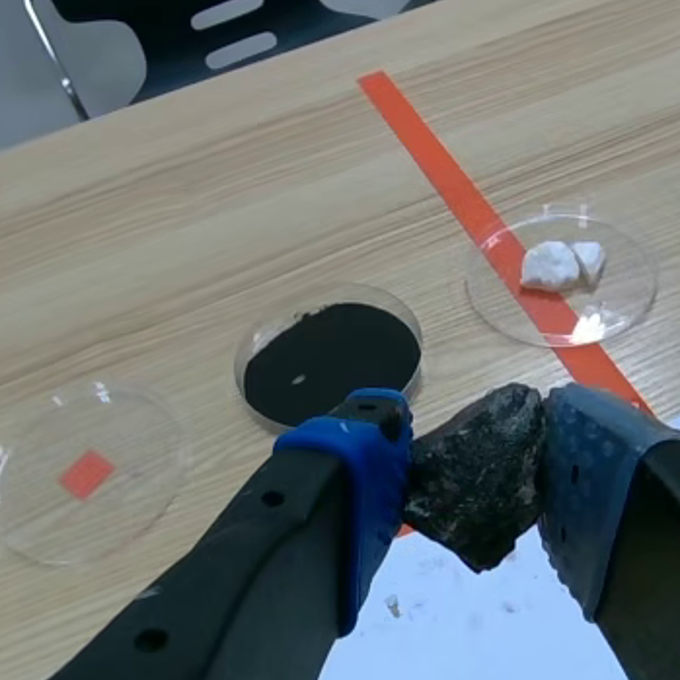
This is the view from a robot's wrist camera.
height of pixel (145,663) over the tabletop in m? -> 0.201
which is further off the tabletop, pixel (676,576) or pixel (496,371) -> pixel (676,576)
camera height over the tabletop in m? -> 0.270
